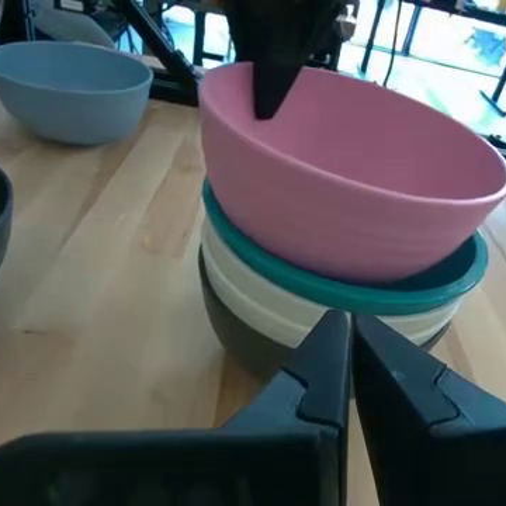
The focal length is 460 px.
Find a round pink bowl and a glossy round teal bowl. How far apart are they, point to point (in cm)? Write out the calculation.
Round pink bowl: pixel (328, 197), depth ≈ 15.4 cm
Glossy round teal bowl: pixel (422, 293), depth ≈ 18.7 cm
Offset across the image ≈ 5.3 cm
Depth offset = 18.7 - 15.4 = 3.3 cm
Distance = √(offset across the image² + depth offset²) = √(5.3² + 3.3²) = 6.2 cm
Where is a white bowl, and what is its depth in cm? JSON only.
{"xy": [276, 311], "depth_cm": 18.9}
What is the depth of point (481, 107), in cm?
424.5
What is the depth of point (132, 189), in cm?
42.4
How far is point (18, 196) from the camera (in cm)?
37.9
